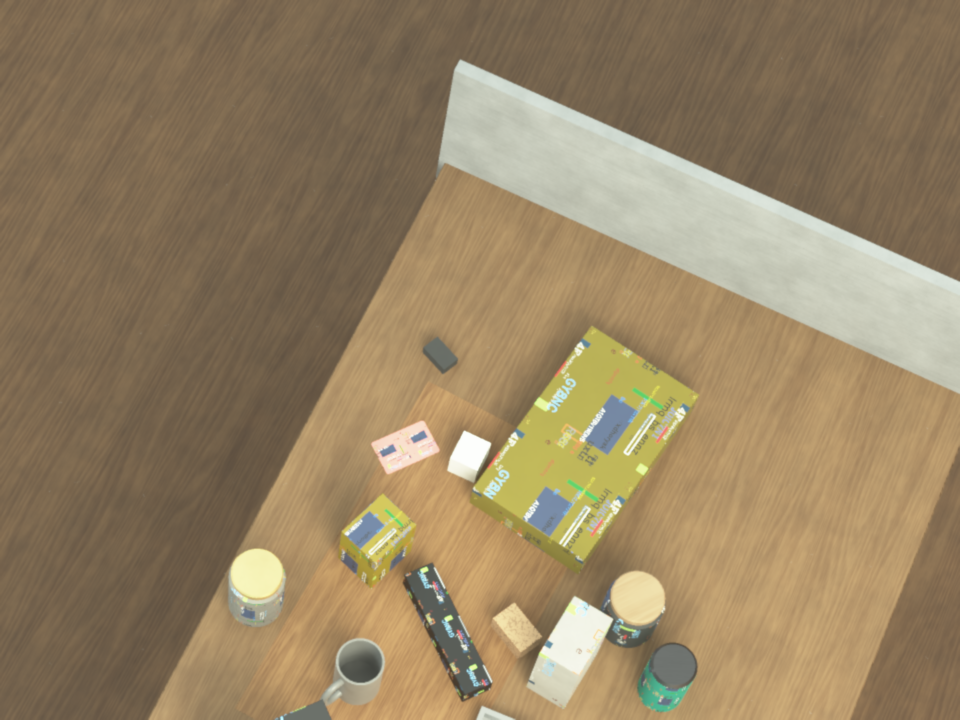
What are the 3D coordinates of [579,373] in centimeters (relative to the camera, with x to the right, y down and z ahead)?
(14.5, 2.0, 364.2)

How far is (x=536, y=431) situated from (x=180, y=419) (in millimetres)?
962

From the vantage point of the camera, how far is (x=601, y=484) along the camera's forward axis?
357.4 cm

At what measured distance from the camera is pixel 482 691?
348.5cm

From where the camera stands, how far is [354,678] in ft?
11.418

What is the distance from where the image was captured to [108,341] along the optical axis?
439.4cm

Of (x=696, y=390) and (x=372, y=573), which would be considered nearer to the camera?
(x=372, y=573)

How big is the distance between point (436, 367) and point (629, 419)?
300mm

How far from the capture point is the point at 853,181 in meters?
4.677

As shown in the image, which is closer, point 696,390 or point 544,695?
point 544,695

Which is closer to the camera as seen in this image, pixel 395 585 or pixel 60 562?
pixel 395 585

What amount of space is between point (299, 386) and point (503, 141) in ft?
2.818

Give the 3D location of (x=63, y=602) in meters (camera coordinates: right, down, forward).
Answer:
(-0.699, 0.407, 4.191)

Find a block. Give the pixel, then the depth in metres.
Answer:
(469, 456), 3.583 metres

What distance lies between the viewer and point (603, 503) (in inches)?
140.23

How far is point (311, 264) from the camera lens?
4495 mm

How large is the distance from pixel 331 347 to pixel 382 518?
100.2 centimetres

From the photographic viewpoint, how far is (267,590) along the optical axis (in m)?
3.392
